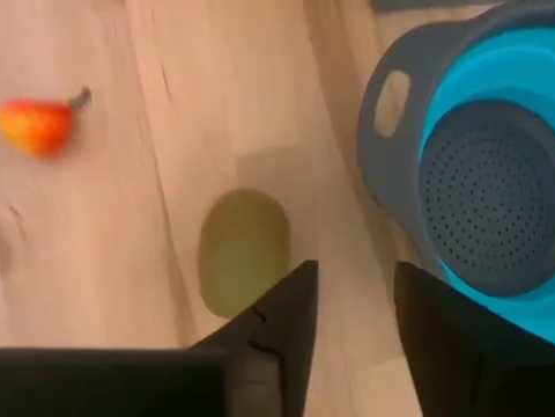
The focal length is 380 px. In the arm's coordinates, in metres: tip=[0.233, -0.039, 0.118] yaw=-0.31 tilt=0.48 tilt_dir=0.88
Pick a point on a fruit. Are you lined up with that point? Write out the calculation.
Fruit: pixel (34, 121)
Spot straight below the gripper: (303, 258)
Gap right in the image ≈ -0.145 m
Gap up in the image ≈ 0.073 m
Image right, in the arm's axes = (cos(yaw), sin(yaw)) = (cos(-0.31), sin(-0.31)) = (0.952, -0.305)
Image up, in the arm's axes = (-sin(yaw), cos(yaw)) = (0.305, 0.952)
Move = gap right × image right + gap up × image up = -0.145 × (0.952, -0.305) + 0.073 × (0.305, 0.952) = (-0.116, 0.114) m
New position = tip + move = (0.233, -0.039) + (-0.116, 0.114) = (0.117, 0.075) m
Distance to move = √((-0.116)² + 0.114²) = 0.163 m
Lined up (within 0.02 m)? 0.163 ≥ 0.02, so no
